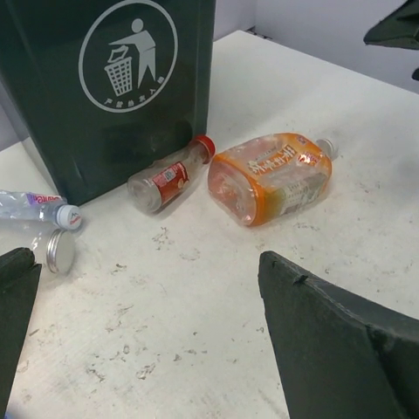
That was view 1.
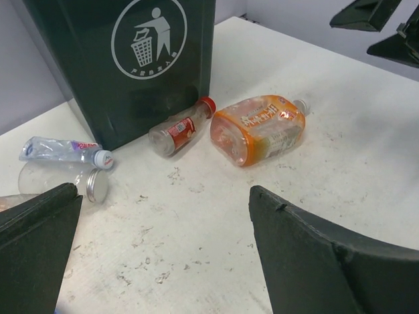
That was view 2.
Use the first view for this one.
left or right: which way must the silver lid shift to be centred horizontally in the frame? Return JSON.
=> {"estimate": "right"}
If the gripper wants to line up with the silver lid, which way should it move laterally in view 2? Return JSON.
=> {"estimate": "left"}
